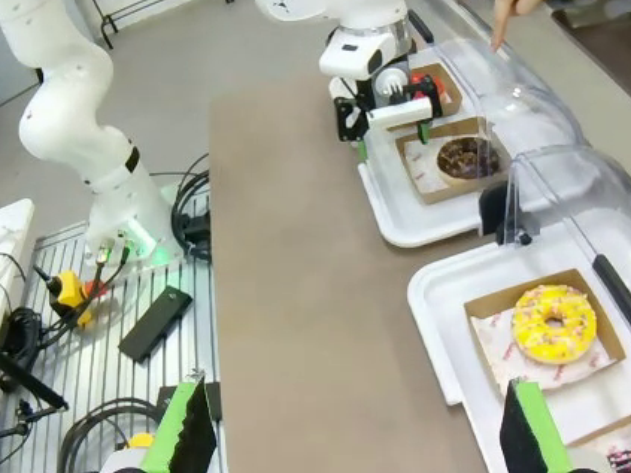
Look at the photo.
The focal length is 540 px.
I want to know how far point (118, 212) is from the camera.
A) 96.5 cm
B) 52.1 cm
A
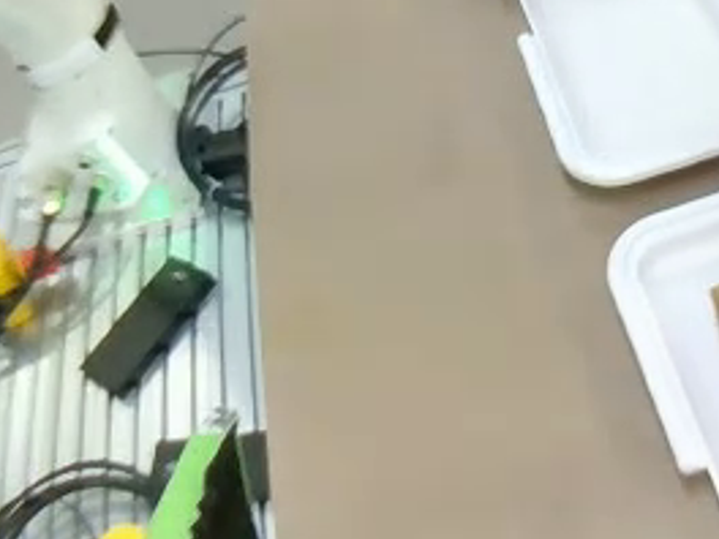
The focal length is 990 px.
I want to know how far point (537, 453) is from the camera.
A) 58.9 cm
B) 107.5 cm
A
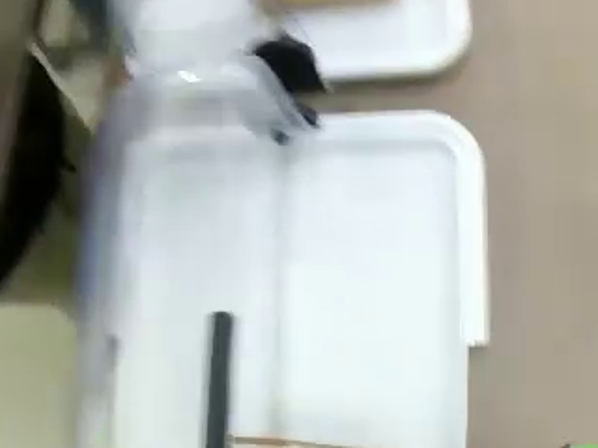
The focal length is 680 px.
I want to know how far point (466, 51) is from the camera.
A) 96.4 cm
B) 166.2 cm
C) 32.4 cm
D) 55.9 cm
D
